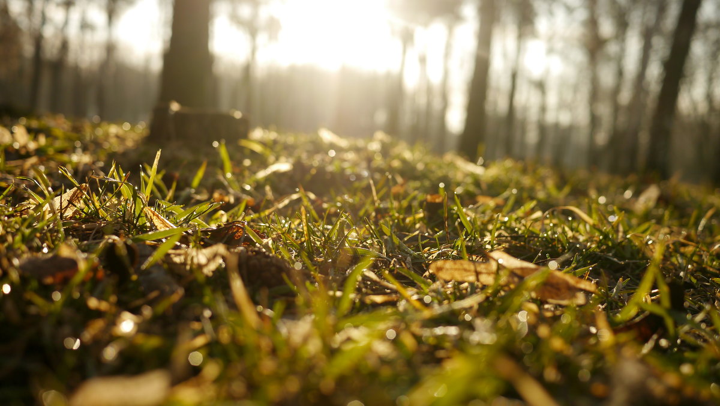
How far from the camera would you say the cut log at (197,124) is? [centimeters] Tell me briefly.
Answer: It's 217 cm away.
